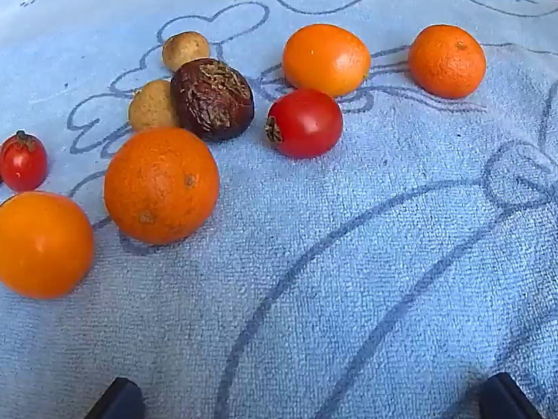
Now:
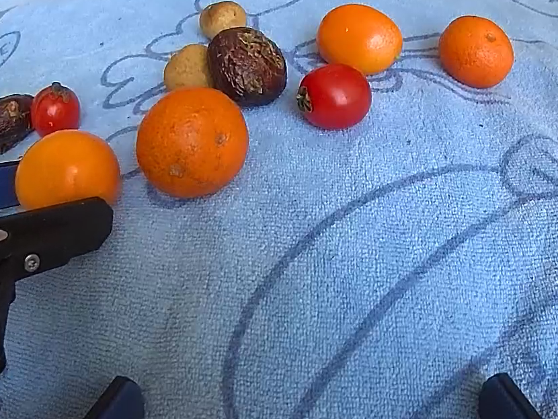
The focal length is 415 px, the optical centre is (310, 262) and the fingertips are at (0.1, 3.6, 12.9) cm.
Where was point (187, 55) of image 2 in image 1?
[151, 93]
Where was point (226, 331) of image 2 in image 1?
[213, 383]
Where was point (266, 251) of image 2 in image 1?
[246, 294]
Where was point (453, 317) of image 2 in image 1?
[446, 345]
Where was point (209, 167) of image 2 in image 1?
[180, 211]
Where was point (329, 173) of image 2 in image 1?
[305, 205]
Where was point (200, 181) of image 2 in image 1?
[172, 226]
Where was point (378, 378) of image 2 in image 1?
[374, 418]
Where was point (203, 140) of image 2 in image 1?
[172, 183]
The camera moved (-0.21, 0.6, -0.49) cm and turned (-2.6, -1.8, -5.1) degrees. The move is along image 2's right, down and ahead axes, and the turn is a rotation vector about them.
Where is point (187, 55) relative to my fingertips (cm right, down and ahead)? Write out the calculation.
Match in image 1: (151, 93)
Lens distortion: too large to triangulate
Depth by eye ≈ 16.4 cm
Right of the camera ≈ -5.5 cm
Down from the camera ≈ -9.3 cm
From the fingertips = (right, down, depth) - fingertips = (-5.5, -9.3, 16.4) - (0.1, 3.6, 12.9) = (-5.6, -12.9, 3.5) cm
Between the fingers? no
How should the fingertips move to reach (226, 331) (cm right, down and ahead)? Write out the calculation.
Match in image 1: (213, 383)
Lens distortion: too large to triangulate
Depth by eye ≈ 12.0 cm
Right of the camera = (x - centre x) × depth / focal length = (226 - 310) × 12.0 / 415 = -2.4 cm
Down from the camera = (y - centre y) × depth / focal length = (331 - 262) × 12.0 / 415 = 2.0 cm
From the fingertips = (right, down, depth) - fingertips = (-2.4, 2.0, 12.0) - (0.1, 3.6, 12.9) = (-2.5, -1.6, -0.9) cm
Between the fingers? maybe
